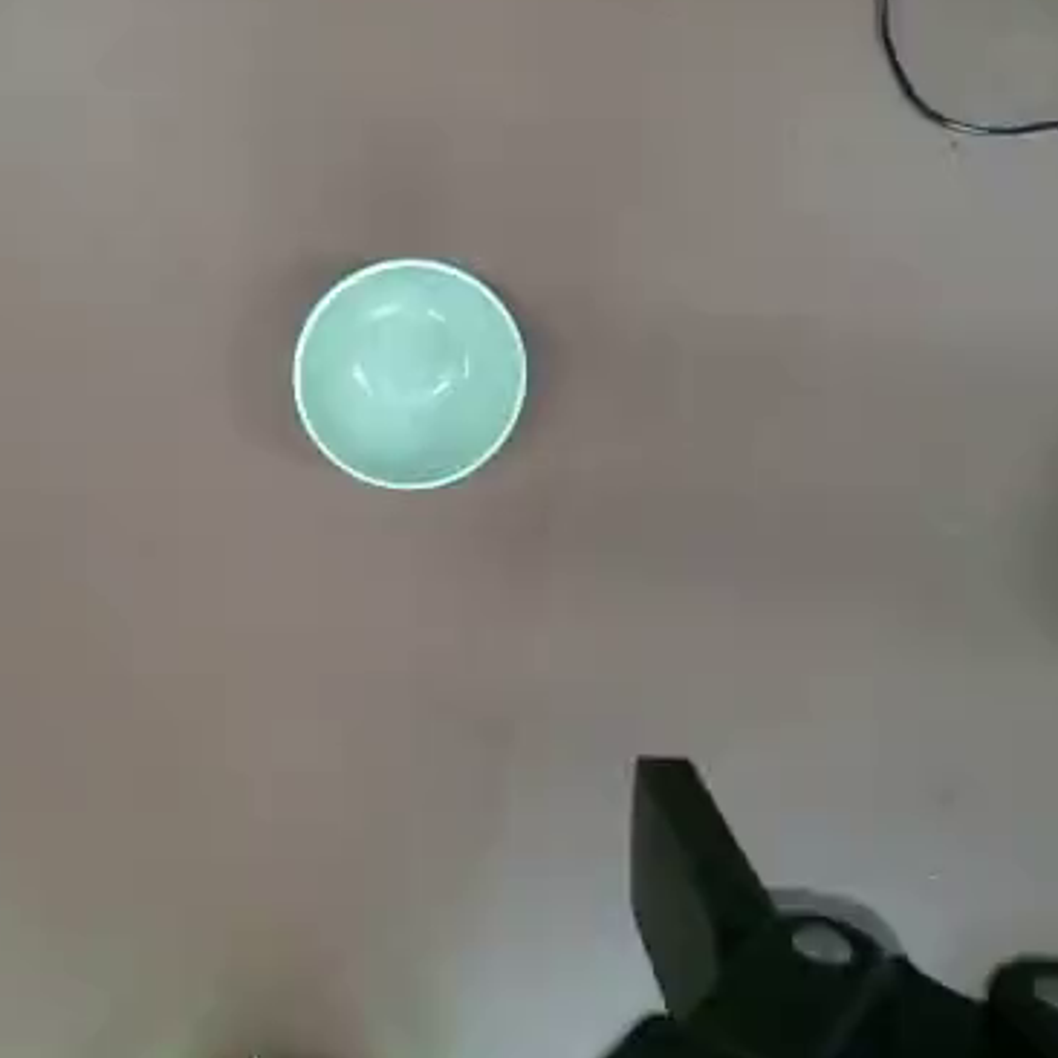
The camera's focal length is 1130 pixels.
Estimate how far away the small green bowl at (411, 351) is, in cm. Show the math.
Physical size ≈ 12.3 cm
Edges: (293, 375), (524, 375)
Size in pixels = 524 - 293 = 231 px
Distance from the camera = focal length * physical size / size in pixels = 1130 * 12.3 / 231 = 60.2 cm
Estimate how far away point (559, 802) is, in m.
0.686
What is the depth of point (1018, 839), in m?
0.698
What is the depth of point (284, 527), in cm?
64.9
